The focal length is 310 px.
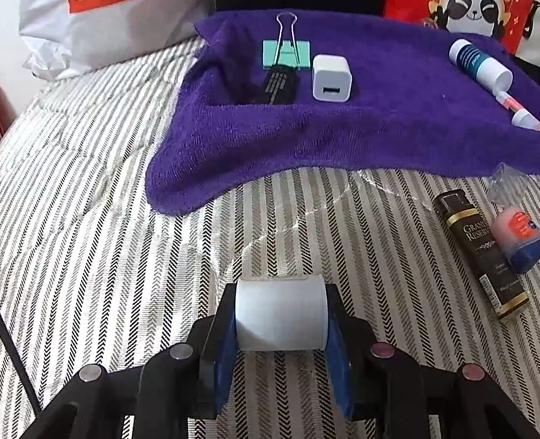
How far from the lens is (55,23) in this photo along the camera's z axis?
21.4 centimetres

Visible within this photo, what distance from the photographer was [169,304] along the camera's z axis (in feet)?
0.414

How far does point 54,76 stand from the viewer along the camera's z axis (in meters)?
0.272

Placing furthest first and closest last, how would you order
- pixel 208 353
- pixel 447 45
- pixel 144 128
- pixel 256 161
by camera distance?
1. pixel 447 45
2. pixel 144 128
3. pixel 256 161
4. pixel 208 353

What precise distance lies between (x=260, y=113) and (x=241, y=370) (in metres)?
0.119

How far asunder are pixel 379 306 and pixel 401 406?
7.1cm

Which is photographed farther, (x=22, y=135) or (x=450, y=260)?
(x=22, y=135)

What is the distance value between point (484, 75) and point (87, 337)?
0.385 m

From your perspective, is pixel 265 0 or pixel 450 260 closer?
pixel 450 260

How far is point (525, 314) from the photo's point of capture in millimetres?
113

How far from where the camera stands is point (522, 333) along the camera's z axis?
10.7cm

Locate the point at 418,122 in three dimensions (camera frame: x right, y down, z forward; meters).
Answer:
(0.082, -0.053, 0.148)

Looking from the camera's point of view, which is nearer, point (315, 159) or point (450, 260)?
point (450, 260)

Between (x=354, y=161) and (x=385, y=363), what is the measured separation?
0.403 ft

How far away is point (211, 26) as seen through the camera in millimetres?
251

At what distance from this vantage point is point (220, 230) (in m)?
0.149

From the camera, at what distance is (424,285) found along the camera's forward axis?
0.129m

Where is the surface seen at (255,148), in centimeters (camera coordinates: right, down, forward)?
(-0.8, -3.6, 15.5)

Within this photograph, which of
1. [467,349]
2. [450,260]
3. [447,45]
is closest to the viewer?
[467,349]

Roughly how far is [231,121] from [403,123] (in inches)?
3.60

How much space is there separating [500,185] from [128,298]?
236mm

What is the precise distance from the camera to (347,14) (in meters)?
0.270

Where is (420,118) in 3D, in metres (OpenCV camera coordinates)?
(0.083, -0.056, 0.147)
